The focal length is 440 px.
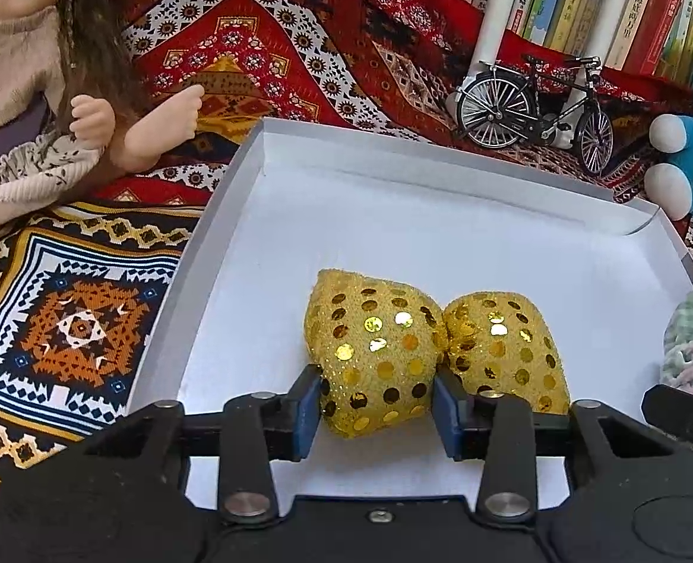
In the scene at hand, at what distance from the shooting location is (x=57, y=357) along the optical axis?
0.544 ft

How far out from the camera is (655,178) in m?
0.33

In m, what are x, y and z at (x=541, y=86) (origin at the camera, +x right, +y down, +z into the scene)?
(0.174, -0.176, 0.343)

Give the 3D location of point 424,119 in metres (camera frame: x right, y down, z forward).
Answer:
(0.068, -0.145, 0.375)

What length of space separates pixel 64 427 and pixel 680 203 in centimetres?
48.4

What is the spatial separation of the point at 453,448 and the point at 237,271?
0.487 ft

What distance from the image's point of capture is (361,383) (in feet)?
0.45

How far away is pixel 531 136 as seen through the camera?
34.4cm

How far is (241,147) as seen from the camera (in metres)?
0.23

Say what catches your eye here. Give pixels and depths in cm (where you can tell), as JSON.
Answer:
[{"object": "white shallow box", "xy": [441, 209], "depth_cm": 27.1}, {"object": "gold sequined soft bow", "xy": [383, 352], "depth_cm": 14.0}, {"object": "doll", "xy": [9, 67]}]

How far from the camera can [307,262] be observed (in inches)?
8.94

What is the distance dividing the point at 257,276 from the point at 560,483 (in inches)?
6.65

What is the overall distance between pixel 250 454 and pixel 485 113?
353 mm

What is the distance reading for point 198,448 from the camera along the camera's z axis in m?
0.09

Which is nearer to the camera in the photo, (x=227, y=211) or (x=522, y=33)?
(x=227, y=211)

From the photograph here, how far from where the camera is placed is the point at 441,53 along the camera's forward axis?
35.6 cm

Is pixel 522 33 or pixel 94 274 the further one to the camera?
pixel 522 33

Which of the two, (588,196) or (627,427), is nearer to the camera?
(627,427)
